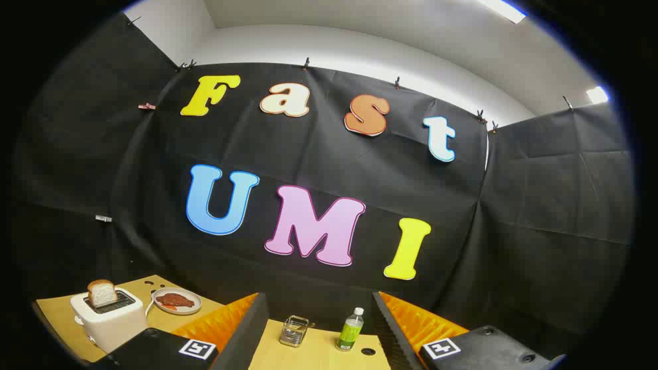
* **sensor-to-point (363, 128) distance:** 36 inches
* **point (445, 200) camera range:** 35 inches
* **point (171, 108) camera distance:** 35 inches
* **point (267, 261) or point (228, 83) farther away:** Point (228, 83)
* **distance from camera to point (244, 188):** 33 inches
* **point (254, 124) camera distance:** 35 inches
